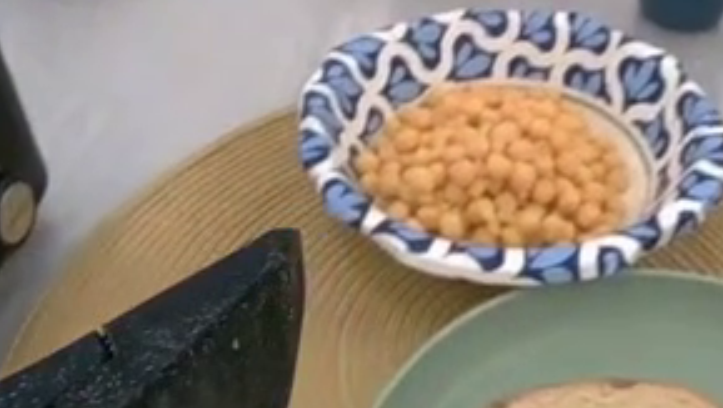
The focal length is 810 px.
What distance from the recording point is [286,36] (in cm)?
50.3

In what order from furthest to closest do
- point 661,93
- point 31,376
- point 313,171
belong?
point 661,93
point 313,171
point 31,376

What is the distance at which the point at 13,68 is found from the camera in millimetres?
487

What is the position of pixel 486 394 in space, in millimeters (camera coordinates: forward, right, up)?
(277, 43, -64)

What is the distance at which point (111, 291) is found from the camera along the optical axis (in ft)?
1.15

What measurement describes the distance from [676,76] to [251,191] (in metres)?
0.21

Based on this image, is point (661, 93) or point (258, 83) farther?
point (258, 83)

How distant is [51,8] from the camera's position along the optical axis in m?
0.54

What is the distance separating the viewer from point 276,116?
430 mm

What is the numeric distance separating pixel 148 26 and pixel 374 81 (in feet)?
0.63

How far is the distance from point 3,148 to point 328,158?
0.12 m

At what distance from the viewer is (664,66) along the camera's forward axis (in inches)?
14.48

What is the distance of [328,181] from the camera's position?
1.055ft

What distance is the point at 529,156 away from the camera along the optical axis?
337mm

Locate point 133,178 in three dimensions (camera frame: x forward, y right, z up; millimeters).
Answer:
(407, -108, 13)

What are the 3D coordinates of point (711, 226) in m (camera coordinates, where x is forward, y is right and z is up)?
(0.351, 0.157, -0.011)

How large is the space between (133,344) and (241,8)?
18.86 inches

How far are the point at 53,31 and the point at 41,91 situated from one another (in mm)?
66

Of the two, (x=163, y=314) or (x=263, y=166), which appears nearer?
(x=163, y=314)

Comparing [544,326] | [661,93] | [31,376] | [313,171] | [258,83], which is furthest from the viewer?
[258,83]

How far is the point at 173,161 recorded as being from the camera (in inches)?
16.43

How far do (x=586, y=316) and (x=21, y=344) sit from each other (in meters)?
0.21

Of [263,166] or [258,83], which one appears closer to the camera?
[263,166]
